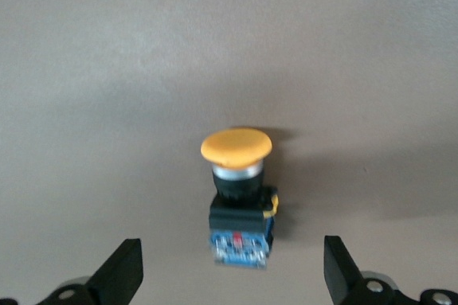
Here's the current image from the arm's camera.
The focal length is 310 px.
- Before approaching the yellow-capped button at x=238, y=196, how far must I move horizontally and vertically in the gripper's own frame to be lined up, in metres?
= 0.002 right; 0.024 up
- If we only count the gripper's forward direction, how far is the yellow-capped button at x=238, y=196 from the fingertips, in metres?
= 0.009
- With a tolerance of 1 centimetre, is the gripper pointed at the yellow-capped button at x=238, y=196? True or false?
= False
